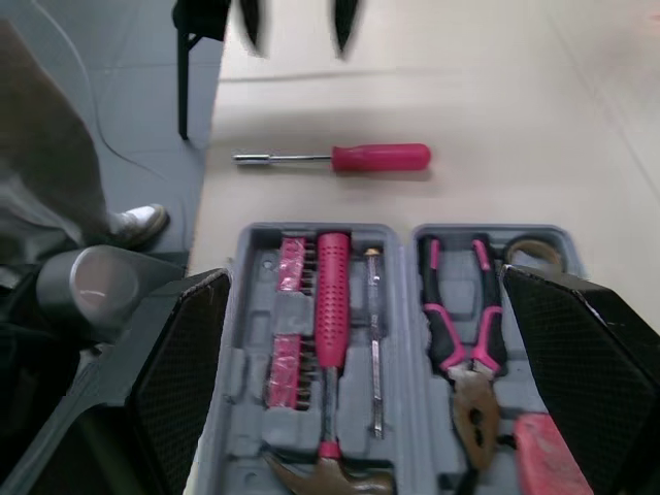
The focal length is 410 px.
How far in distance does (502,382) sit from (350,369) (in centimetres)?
9.5

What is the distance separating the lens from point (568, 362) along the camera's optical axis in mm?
74

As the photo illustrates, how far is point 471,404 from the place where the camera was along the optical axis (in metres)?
0.238

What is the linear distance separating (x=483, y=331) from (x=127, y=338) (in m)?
0.239

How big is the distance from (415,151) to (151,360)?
0.317 meters

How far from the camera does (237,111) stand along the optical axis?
412 mm

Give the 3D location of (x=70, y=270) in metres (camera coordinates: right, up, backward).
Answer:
(-0.241, -0.022, -0.370)

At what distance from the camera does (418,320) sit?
0.877 ft

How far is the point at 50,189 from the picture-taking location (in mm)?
792

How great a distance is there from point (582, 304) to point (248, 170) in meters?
0.332

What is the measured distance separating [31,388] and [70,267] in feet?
0.370

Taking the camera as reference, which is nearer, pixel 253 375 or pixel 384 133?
pixel 253 375

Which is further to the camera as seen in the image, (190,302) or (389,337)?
(389,337)

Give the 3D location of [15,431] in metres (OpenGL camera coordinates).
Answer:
(-0.223, -0.130, -0.282)

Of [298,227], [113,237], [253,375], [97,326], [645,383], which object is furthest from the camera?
[113,237]

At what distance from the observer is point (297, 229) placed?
31.0 cm

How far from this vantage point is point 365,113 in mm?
398

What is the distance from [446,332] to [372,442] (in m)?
0.082

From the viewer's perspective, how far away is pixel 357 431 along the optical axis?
0.772 feet

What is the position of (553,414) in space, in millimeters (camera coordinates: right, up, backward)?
(44, -33, -80)

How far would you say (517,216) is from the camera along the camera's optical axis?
325 millimetres

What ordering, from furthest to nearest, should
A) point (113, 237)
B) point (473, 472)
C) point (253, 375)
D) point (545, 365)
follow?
point (113, 237), point (253, 375), point (473, 472), point (545, 365)
